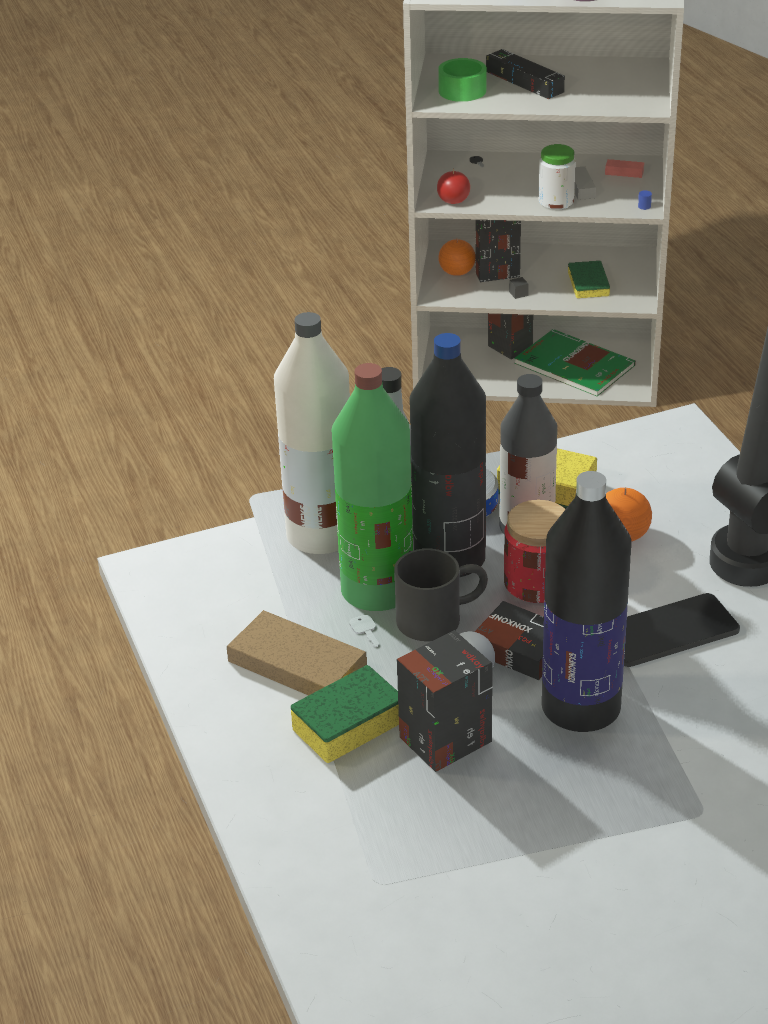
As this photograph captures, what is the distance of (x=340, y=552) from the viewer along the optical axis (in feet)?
7.244

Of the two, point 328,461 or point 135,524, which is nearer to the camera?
point 328,461

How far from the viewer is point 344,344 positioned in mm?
4199

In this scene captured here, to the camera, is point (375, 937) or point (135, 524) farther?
point (135, 524)

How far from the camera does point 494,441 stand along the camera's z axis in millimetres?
3889

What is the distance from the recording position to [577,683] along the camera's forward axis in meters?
2.014

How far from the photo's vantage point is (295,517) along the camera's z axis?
229.2 cm

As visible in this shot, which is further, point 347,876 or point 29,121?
point 29,121

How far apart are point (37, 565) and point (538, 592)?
1639 millimetres

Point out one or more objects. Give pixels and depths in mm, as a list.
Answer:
- mug (431,593): 2137 mm

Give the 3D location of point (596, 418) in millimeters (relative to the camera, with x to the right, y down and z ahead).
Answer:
(445, -196, 3943)

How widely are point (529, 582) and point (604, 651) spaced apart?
0.766 ft

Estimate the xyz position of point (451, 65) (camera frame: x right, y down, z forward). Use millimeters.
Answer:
(132, -873, 3684)

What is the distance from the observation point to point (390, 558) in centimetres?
218.2

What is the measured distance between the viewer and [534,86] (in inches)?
143.93

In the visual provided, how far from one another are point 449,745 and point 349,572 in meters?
0.290

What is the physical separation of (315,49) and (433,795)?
3833 millimetres

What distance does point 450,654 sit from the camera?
78.29 inches
